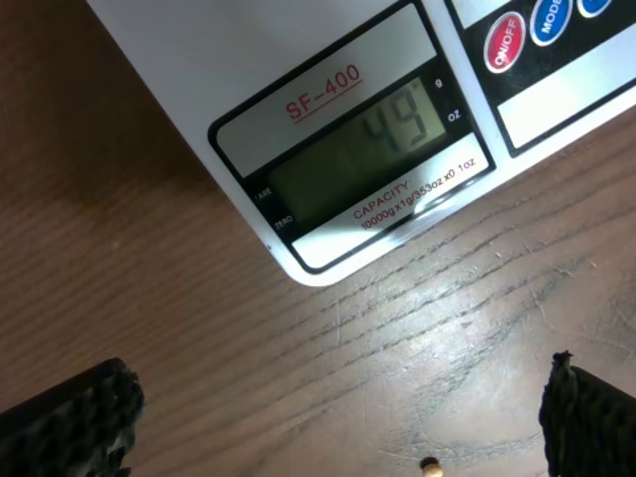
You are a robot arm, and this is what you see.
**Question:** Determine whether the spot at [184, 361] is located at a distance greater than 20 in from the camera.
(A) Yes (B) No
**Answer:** (B) No

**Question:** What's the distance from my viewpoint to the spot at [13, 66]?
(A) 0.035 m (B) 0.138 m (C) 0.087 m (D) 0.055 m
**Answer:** (B) 0.138 m

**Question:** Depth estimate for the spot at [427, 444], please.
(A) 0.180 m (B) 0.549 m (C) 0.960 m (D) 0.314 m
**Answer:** (A) 0.180 m

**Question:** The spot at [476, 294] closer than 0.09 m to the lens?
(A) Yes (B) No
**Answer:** (B) No

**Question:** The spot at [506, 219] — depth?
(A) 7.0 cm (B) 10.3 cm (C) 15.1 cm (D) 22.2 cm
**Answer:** (C) 15.1 cm

